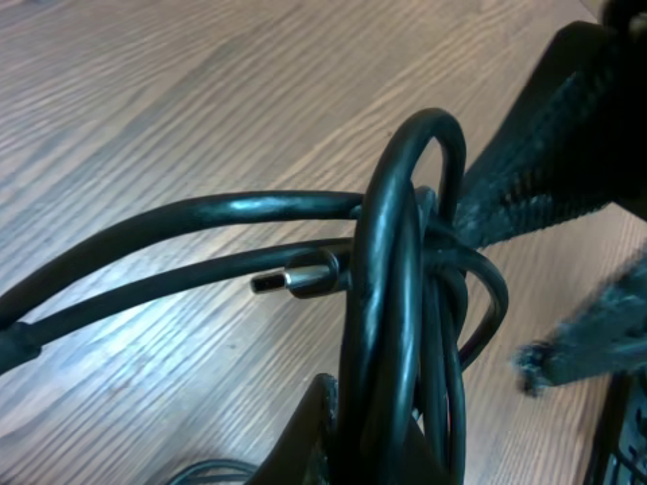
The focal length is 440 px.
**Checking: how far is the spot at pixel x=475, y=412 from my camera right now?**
The depth is 345 millimeters.

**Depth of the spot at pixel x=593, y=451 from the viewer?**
It's about 376 millimeters away.

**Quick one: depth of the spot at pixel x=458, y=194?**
About 122 millimeters from the camera.

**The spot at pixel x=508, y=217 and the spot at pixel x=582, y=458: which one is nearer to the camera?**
I'd say the spot at pixel x=508, y=217.

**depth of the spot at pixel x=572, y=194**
Roughly 139 millimeters from the viewpoint.

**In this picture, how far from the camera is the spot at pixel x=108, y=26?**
Close to 351 millimeters.

